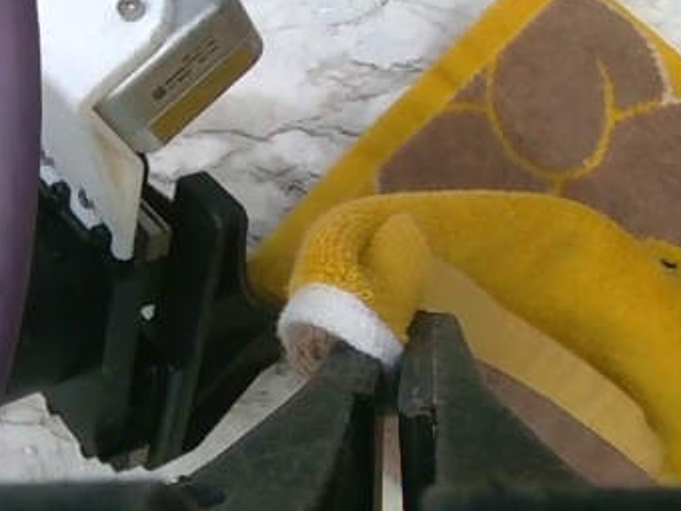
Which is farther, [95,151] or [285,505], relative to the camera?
[95,151]

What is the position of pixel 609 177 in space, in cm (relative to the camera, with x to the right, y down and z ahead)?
(10.5, -3.0, 32.7)

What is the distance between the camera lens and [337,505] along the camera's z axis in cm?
7.1

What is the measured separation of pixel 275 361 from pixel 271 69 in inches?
4.88

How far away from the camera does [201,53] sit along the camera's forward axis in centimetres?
19.9

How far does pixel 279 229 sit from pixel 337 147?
4.1cm

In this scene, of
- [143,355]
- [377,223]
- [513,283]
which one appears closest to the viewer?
[377,223]

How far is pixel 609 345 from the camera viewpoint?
259 millimetres

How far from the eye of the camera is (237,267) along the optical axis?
0.25 meters

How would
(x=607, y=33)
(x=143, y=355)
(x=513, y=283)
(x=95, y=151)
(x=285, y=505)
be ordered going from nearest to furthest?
(x=285, y=505), (x=95, y=151), (x=513, y=283), (x=143, y=355), (x=607, y=33)

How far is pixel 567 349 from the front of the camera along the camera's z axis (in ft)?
0.83

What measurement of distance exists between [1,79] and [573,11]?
0.26 meters

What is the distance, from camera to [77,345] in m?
0.24

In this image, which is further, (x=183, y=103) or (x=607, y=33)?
(x=607, y=33)

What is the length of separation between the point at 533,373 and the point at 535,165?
0.12 m

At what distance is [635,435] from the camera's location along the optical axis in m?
0.28

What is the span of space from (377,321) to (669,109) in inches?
9.40

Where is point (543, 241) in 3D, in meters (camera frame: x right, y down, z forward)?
(0.056, -0.004, 0.234)

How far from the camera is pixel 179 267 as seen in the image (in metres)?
0.25

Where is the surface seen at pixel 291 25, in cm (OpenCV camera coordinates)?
(-2.0, -9.8, 36.9)

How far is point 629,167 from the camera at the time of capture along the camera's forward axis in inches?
12.80

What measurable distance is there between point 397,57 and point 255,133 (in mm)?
68
